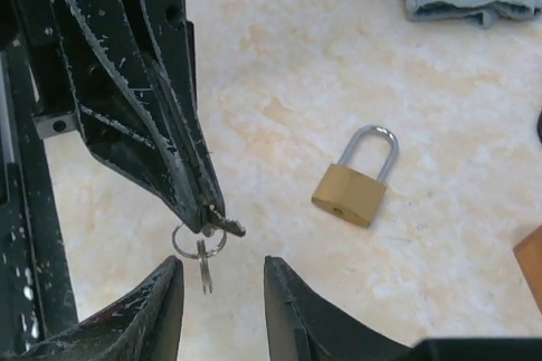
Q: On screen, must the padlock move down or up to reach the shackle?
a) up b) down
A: a
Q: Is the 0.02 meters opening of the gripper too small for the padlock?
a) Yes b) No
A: a
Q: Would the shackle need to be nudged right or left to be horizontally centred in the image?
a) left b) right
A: a
